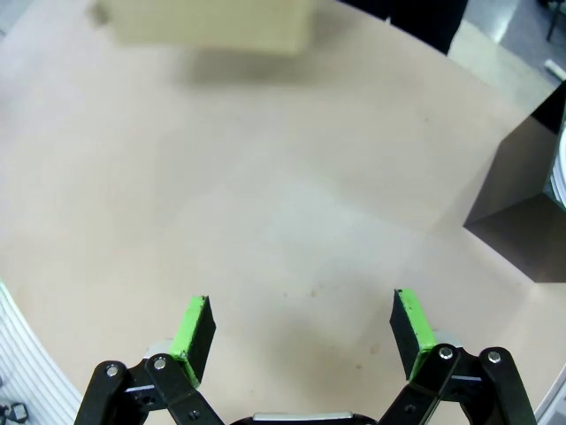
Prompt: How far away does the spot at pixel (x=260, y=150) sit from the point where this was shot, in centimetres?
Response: 32.7cm

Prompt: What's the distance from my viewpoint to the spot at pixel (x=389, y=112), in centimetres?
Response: 31.4cm

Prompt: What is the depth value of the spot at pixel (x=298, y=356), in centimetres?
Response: 28.8cm

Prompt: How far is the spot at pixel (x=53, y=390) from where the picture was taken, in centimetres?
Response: 32.0cm

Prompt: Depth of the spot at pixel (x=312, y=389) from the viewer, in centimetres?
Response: 28.1cm

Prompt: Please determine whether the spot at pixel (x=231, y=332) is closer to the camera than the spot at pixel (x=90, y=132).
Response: Yes

